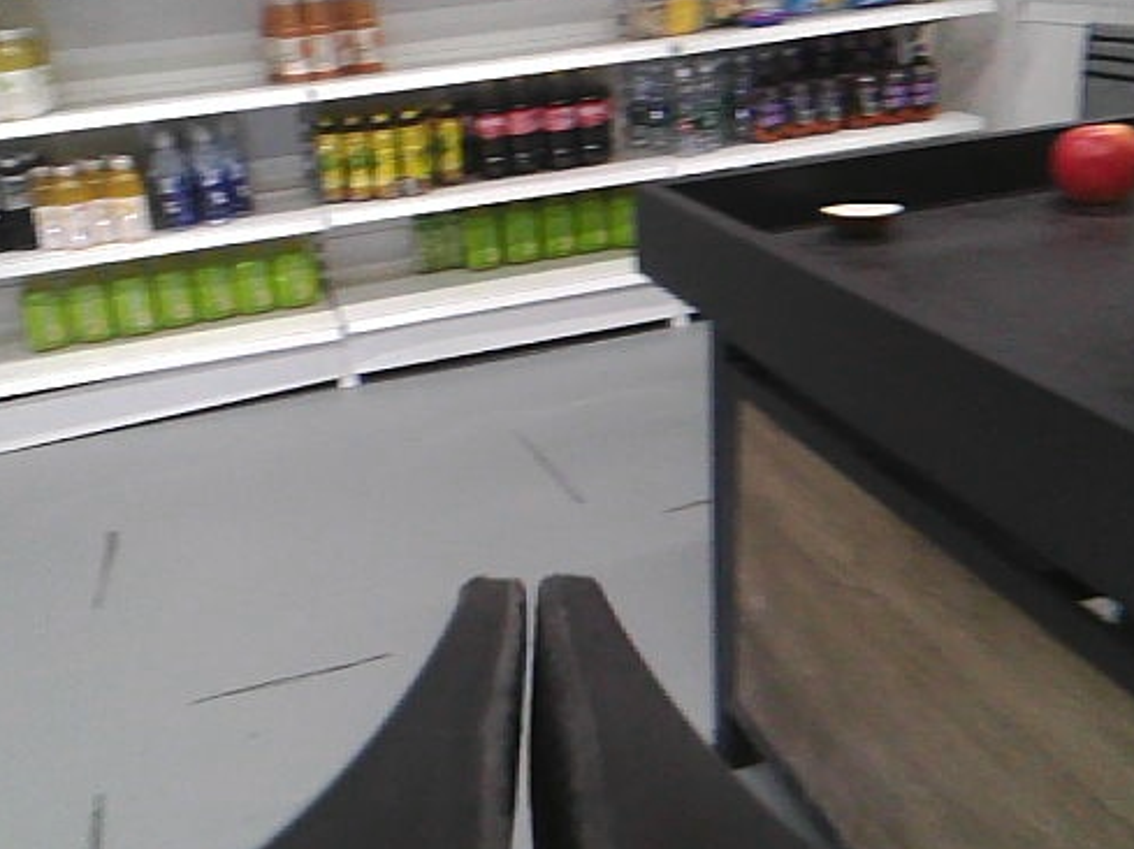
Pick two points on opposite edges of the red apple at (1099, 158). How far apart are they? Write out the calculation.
Actual span: about 8.6 cm
Edges: (1099, 124), (1099, 202)
Span in the image = 202 - 124 = 78 px
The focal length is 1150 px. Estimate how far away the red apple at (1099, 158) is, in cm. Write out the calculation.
Depth = focal length * actual span / span in the image = 1150 * 8.6 / 78 = 126.8 cm
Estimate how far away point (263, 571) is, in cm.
205.4
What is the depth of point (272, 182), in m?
3.06
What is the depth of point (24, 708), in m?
1.74
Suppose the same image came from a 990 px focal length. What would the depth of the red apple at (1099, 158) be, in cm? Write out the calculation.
Depth = focal length * actual span / span in the image = 990 * 8.6 / 78 = 109.2 cm
